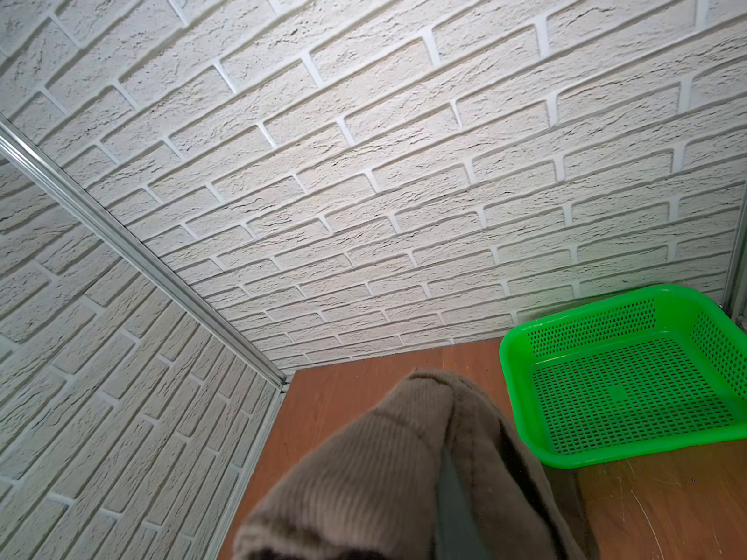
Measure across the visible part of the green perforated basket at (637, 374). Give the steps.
True span ≈ 27.7 cm
Edges: (634, 290), (662, 451)
Span in pixels = √((662 − 634)² + (451 − 290)²) = 163 px
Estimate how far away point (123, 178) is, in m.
0.619
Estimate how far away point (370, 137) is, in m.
0.519
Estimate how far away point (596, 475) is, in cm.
52.8
